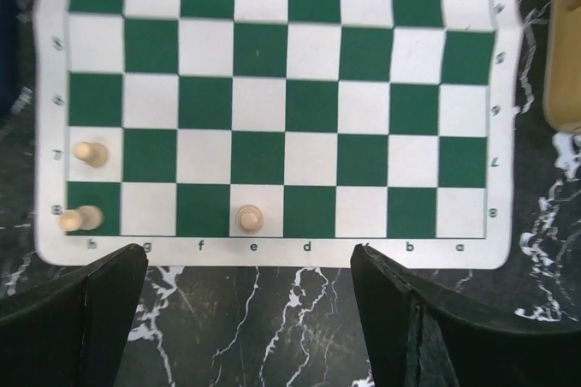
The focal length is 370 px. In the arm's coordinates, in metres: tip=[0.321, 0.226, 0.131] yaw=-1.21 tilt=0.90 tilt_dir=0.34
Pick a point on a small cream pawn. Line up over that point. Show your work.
Small cream pawn: at (82, 218)
Spot straight below the gripper: (249, 239)
Offset right in the picture ≈ -0.102 m
Offset up in the picture ≈ 0.015 m
Picture right, in the arm's axes = (cos(yaw), sin(yaw)) = (cos(-1.21), sin(-1.21)) = (0.353, -0.936)
Picture up, in the arm's axes = (-sin(yaw), cos(yaw)) = (0.936, 0.353)
Move = offset right × picture right + offset up × picture up = -0.102 × (0.353, -0.936) + 0.015 × (0.936, 0.353) = (-0.022, 0.101) m
Goal = tip + move = (0.321, 0.226) + (-0.022, 0.101) = (0.299, 0.327) m
Distance to move = √((-0.022)² + 0.101²) = 0.103 m
Lined up already (within 0.02 m)? 0.103 ≥ 0.02, so no
